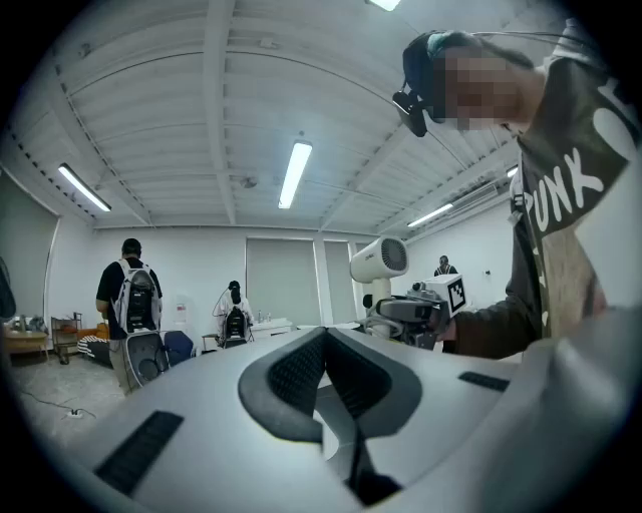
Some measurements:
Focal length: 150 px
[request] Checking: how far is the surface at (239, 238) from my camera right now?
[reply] Approximately 2.96 m
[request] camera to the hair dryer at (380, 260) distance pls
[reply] Approximately 0.22 m
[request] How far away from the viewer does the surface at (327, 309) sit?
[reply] Approximately 3.28 m
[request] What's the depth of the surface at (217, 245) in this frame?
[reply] Approximately 2.74 m
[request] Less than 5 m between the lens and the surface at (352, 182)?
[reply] Yes
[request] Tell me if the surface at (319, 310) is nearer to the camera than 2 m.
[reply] No
